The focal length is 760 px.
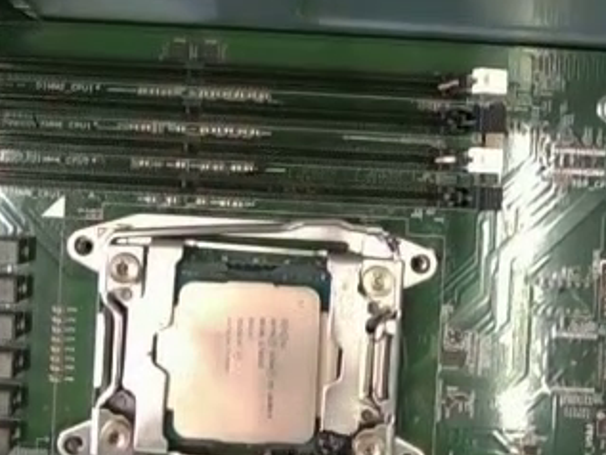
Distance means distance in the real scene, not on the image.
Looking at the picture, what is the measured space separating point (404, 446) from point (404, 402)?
0.012 metres

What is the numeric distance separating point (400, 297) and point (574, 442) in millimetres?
66

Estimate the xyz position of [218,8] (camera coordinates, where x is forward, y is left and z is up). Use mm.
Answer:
(194, 22, 57)

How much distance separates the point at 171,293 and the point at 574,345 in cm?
11.5

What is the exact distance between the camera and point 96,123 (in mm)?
209

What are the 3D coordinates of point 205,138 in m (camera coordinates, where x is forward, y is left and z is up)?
(0.210, 0.027, 0.025)

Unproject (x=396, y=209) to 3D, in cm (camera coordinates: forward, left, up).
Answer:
(21.6, -2.6, 0.5)

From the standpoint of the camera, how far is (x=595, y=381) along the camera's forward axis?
22.3cm

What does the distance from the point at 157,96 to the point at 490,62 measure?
0.094 m

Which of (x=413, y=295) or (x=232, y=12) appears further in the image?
(x=413, y=295)

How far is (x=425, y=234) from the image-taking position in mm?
218

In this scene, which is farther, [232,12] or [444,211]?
[444,211]

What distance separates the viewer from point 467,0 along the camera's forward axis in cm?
18.2

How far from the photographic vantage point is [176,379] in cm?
20.8

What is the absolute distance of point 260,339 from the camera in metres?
0.208

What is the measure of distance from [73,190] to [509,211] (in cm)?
12.4

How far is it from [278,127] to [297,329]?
5.6 centimetres

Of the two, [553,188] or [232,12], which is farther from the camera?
[553,188]

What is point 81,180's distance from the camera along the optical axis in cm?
20.9

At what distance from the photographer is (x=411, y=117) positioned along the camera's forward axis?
21.2 centimetres

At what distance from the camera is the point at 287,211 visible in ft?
0.699
